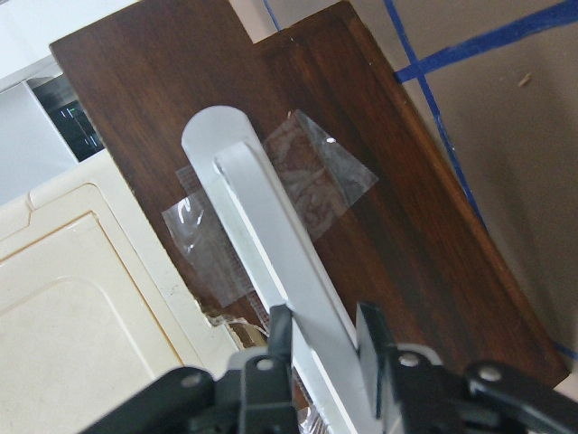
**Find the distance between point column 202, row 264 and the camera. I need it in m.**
0.190 m

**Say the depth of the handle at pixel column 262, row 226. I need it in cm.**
15.1 cm

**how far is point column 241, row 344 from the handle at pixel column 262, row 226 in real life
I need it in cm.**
11.1 cm

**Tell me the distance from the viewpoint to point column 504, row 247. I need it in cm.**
31.7 cm

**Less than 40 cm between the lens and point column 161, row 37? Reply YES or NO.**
YES

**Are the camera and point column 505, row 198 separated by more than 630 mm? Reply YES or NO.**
NO

